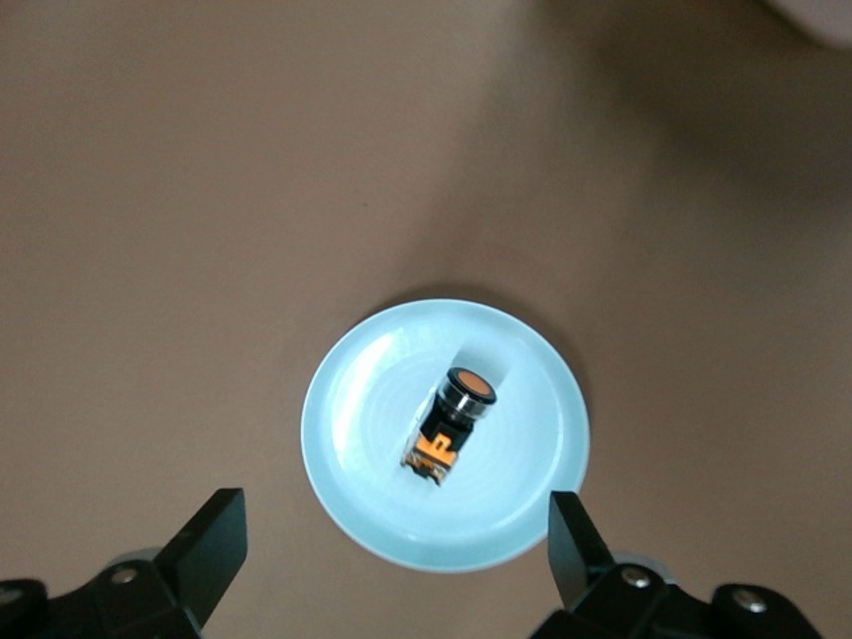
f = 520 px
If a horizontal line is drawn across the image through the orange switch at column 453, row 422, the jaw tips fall below it.
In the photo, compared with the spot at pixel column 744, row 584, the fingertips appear higher.
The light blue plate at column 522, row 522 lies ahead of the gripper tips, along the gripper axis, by 17.7cm.
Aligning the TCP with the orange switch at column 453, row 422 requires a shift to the right.
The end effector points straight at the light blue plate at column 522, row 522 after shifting 7.3cm to the right and 8.7cm down.
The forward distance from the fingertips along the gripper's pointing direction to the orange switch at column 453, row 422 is 14.4cm.
